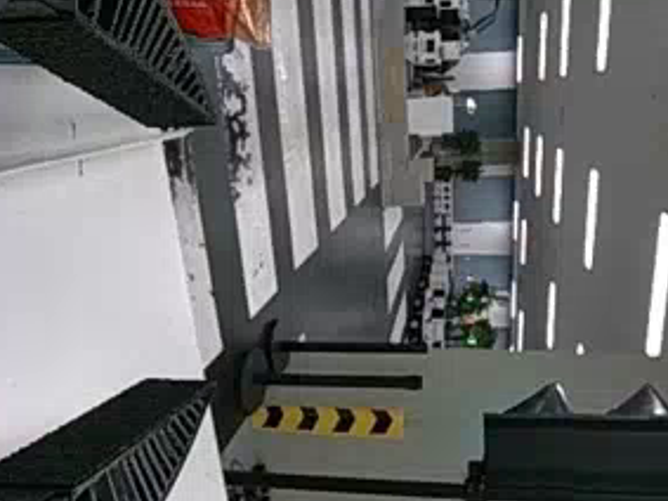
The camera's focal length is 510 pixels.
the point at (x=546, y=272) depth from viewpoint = 9.1 m.
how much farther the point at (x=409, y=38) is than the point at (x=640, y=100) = 4.1 m.
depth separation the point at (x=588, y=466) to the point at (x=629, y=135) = 3.0 m.
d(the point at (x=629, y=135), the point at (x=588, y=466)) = 4.1 m.
